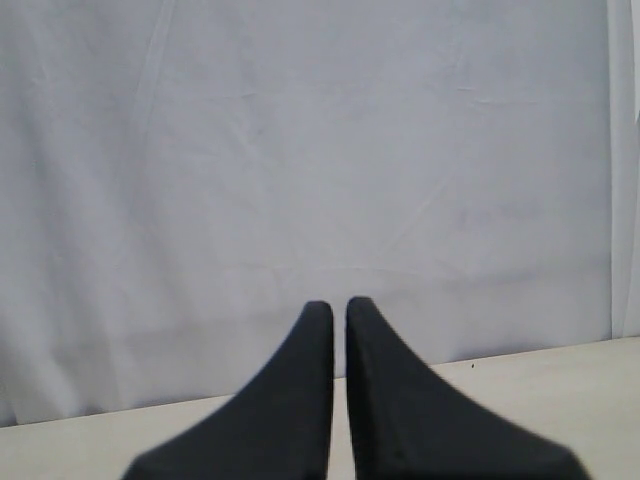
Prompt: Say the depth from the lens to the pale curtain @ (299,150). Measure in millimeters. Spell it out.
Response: Six hundred ninety-three millimetres.

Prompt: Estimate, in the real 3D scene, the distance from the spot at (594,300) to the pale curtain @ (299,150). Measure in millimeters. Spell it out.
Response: Four hundred seventy-three millimetres.

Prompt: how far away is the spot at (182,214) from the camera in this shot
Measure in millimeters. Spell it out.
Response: Seven hundred twenty millimetres.

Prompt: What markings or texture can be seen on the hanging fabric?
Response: Faint creases and folds

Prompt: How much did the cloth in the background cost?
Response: The photo doesn't show what the cloth cost, so I can't tell.

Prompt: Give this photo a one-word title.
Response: Emptiness

